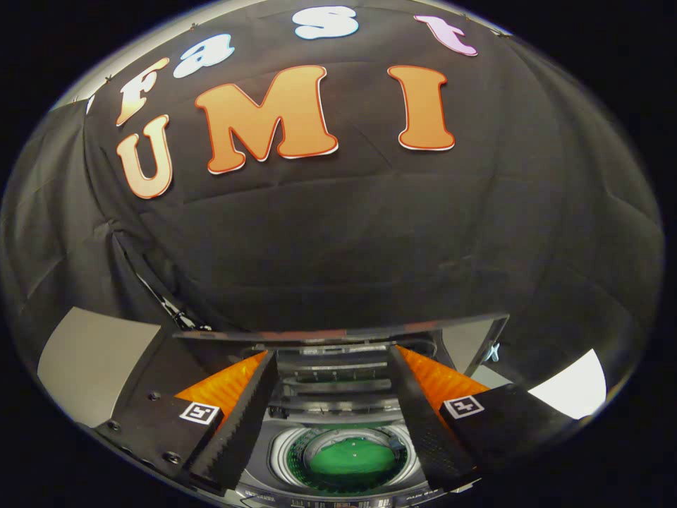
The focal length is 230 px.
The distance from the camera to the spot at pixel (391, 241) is 72 cm.
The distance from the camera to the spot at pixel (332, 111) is 50 cm.
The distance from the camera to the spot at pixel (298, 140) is 55 cm.
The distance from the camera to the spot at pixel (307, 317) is 93 cm.
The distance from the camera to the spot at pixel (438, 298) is 84 cm.
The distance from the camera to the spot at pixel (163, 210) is 67 cm.
